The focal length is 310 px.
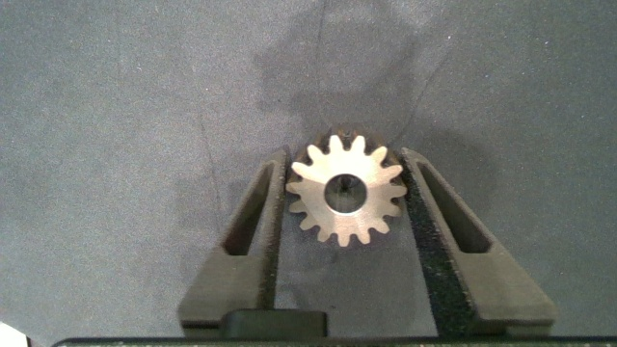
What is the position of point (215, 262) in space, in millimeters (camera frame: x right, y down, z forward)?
(-23, 21, 73)

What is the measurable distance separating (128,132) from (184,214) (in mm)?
44

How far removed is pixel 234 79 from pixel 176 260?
0.315 feet

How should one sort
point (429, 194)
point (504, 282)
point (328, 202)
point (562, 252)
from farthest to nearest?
point (562, 252), point (328, 202), point (429, 194), point (504, 282)

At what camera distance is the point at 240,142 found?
0.134 meters

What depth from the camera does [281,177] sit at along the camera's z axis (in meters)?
0.102

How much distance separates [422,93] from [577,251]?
9.9 cm

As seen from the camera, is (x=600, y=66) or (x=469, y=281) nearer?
(x=469, y=281)

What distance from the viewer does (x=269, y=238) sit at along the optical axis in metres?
0.079

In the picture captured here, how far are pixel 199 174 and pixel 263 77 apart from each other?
5.3 cm

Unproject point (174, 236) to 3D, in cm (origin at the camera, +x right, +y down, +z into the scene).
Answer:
(-6.8, 3.1, 15.4)

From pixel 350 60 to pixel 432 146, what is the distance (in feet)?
0.155

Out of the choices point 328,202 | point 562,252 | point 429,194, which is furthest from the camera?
point 562,252

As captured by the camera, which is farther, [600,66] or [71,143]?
[71,143]

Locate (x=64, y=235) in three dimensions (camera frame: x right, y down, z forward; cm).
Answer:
(-12.7, 3.2, 15.9)

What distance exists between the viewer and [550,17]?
107 millimetres

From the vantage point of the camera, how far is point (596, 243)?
0.134 m

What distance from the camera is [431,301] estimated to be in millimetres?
86

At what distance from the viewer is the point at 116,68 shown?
129 mm

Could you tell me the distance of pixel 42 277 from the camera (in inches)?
6.64

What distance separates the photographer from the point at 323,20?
11.5 cm

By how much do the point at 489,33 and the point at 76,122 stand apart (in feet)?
0.566

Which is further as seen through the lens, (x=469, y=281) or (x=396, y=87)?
(x=396, y=87)
